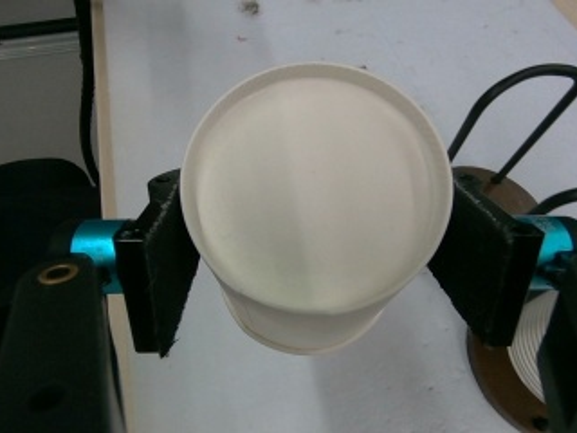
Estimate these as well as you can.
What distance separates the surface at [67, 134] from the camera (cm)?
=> 119.6 cm
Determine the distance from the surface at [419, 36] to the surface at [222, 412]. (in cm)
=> 41.0 cm
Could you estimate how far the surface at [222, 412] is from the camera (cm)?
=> 25.5 cm
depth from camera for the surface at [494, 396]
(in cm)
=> 25.1 cm
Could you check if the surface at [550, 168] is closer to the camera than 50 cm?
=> Yes
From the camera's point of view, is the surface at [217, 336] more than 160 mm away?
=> Yes
